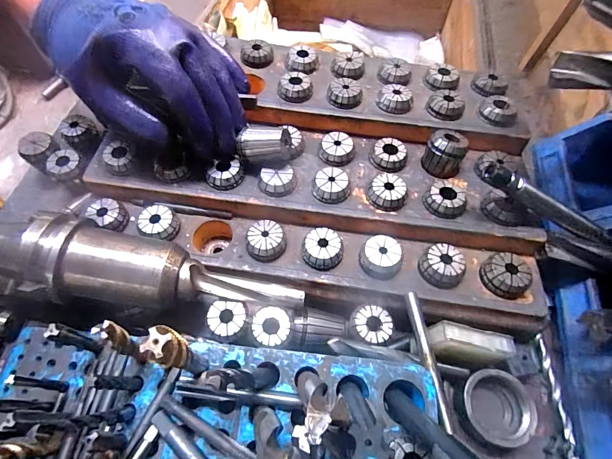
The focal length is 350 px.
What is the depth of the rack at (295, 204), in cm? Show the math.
Edge pixels: (97, 155), (546, 317)
True size ≈ 41.3 cm
Size in pixels = √((546 - 97)² + (317 - 155)²) = 477 px
Depth = focal length × true size / size in pixels = 350 × 41.3 / 477 = 30.3 cm
